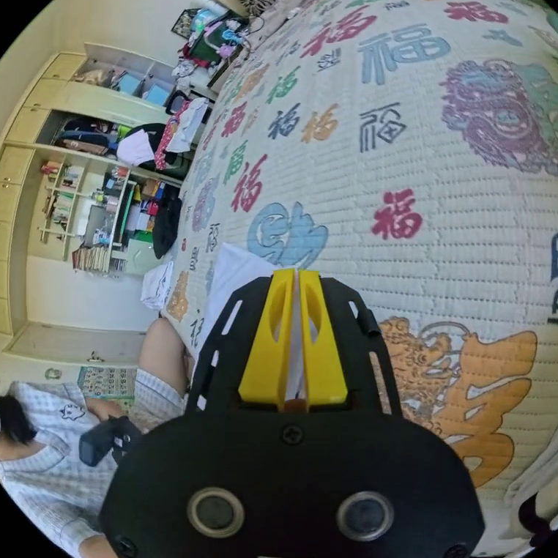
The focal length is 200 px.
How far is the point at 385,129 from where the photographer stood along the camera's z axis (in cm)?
14.8

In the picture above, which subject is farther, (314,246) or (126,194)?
(126,194)

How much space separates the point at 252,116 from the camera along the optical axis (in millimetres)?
380

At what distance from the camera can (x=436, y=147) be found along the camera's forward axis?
4.45 inches

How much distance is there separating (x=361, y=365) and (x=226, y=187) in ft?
1.40

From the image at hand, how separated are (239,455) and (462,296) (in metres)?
0.14

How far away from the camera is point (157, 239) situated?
0.76 m

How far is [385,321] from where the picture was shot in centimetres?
13.9

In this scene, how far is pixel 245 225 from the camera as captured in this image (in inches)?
12.25

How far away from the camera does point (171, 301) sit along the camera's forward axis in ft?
2.01

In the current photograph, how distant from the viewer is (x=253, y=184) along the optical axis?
0.31m

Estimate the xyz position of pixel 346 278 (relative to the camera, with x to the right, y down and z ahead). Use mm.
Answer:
(58, 0, 171)

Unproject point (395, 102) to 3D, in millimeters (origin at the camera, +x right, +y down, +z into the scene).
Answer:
(113, -178, 138)

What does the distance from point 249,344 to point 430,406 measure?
0.14m

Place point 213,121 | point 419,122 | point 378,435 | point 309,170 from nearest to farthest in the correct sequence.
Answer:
point 378,435 < point 419,122 < point 309,170 < point 213,121

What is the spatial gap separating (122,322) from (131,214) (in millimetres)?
1324

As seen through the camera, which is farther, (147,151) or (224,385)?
(147,151)

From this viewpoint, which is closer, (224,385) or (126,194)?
(224,385)

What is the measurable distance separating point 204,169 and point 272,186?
44.2 cm

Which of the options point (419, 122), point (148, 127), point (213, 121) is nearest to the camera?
point (419, 122)

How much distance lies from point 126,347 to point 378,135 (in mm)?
2826

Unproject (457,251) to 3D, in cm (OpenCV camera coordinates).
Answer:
(11.8, -1.8, 10.4)

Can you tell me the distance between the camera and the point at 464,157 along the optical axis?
96 millimetres
